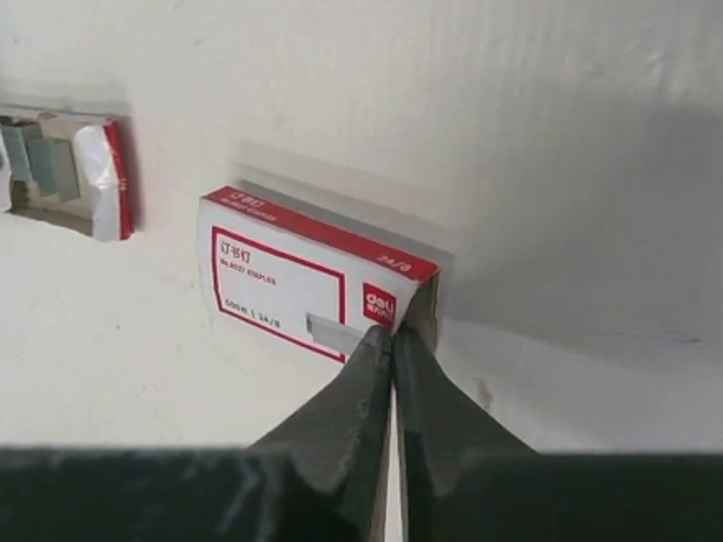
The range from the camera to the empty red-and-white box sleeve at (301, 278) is 16cm.
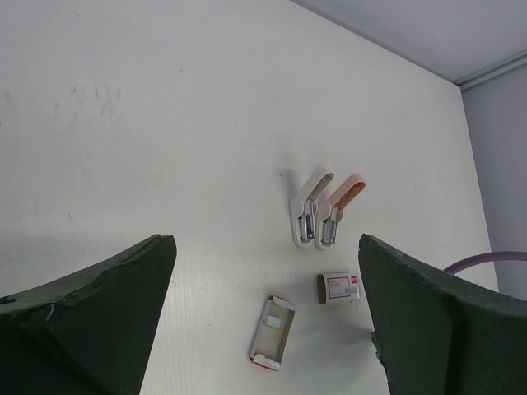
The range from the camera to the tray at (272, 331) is 38cm.
